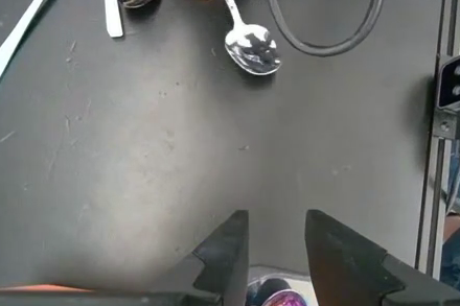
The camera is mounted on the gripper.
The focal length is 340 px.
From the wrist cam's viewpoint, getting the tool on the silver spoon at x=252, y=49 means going up.
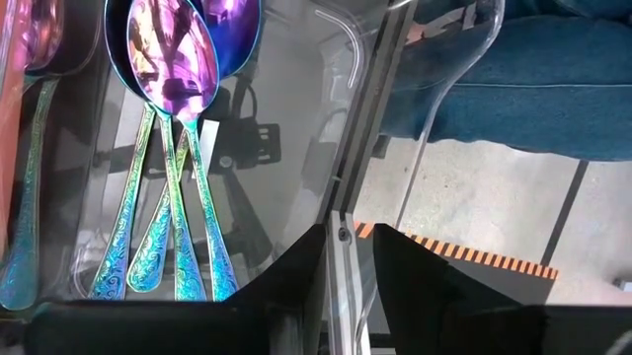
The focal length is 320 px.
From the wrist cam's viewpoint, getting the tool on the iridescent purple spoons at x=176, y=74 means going up.
